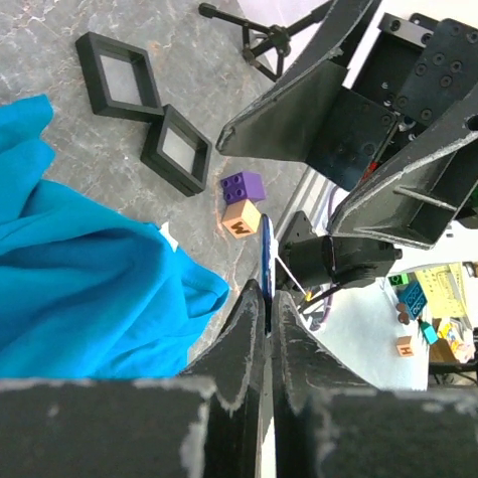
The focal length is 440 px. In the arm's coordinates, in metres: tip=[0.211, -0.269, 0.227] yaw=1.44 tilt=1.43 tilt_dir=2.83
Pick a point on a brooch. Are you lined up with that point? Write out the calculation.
Brooch: pixel (268, 257)
Going straight down, the gripper lands at: (54, 350)
Error right in the image ≈ -0.014 m (measured parallel to the ground, though from here the point appears right of the landing spot)
Error up in the image ≈ 0.007 m
Image right, in the arm's axes = (cos(yaw), sin(yaw)) = (cos(1.44), sin(1.44)) = (0.130, 0.991)
Image up, in the arm's axes = (-sin(yaw), cos(yaw)) = (-0.991, 0.130)
Move = error right × image right + error up × image up = -0.014 × (0.130, 0.991) + 0.007 × (-0.991, 0.130) = (-0.009, -0.013) m
Target = tip + move = (0.211, -0.269) + (-0.009, -0.013) = (0.202, -0.282) m
Distance to move = √((-0.009)² + (-0.013)²) = 0.016 m
Lined up (within 0.02 m)? 0.016 < 0.02, so yes
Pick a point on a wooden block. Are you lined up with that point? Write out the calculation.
Wooden block: pixel (242, 217)
Going straight down, the gripper lands at: (54, 350)
Error right in the image ≈ 0.207 m
Error up in the image ≈ 0.193 m
Image right, in the arm's axes = (cos(yaw), sin(yaw)) = (cos(1.44), sin(1.44)) = (0.130, 0.991)
Image up, in the arm's axes = (-sin(yaw), cos(yaw)) = (-0.991, 0.130)
Move = error right × image right + error up × image up = 0.207 × (0.130, 0.991) + 0.193 × (-0.991, 0.130) = (-0.164, 0.230) m
Target = tip + move = (0.211, -0.269) + (-0.164, 0.230) = (0.047, -0.039) m
Distance to move = √((-0.164)² + 0.230²) = 0.282 m
Lined up (within 0.02 m)? 0.282 ≥ 0.02, so no
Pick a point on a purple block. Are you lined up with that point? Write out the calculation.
Purple block: pixel (242, 186)
Going straight down, the gripper lands at: (54, 350)
Error right in the image ≈ 0.204 m
Error up in the image ≈ 0.232 m
Image right, in the arm's axes = (cos(yaw), sin(yaw)) = (cos(1.44), sin(1.44)) = (0.130, 0.991)
Image up, in the arm's axes = (-sin(yaw), cos(yaw)) = (-0.991, 0.130)
Move = error right × image right + error up × image up = 0.204 × (0.130, 0.991) + 0.232 × (-0.991, 0.130) = (-0.203, 0.232) m
Target = tip + move = (0.211, -0.269) + (-0.203, 0.232) = (0.008, -0.037) m
Distance to move = √((-0.203)² + 0.232²) = 0.308 m
Lined up (within 0.02 m)? 0.308 ≥ 0.02, so no
